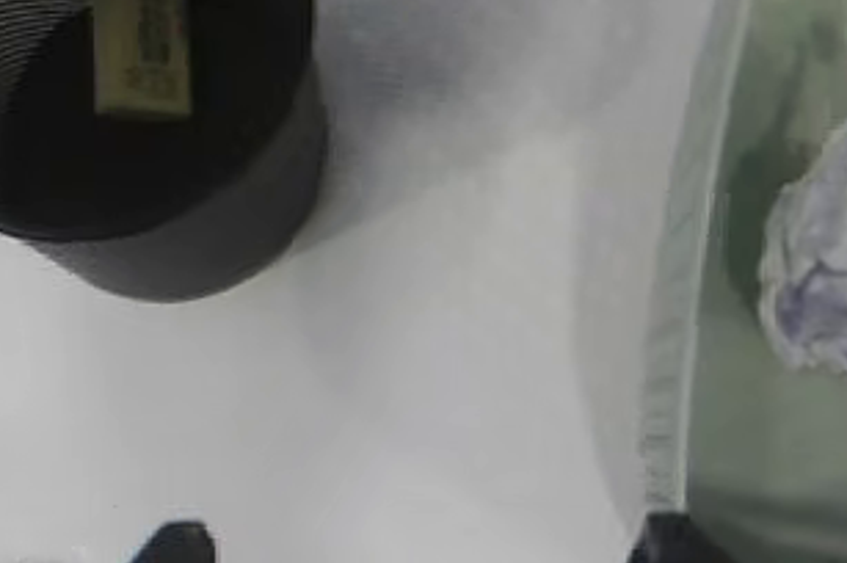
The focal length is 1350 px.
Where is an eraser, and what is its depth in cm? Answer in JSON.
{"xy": [142, 45], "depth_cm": 32.4}
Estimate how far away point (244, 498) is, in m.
0.331
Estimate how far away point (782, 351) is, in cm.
31.3
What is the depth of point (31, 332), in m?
0.335
